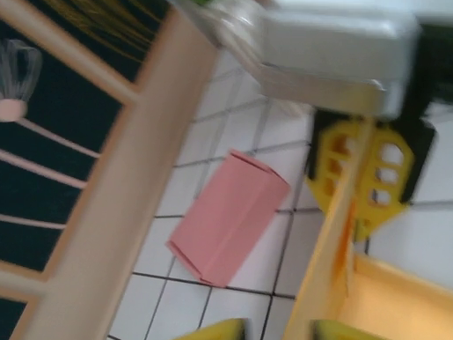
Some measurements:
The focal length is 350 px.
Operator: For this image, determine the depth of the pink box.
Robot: Close to 41.6 cm.
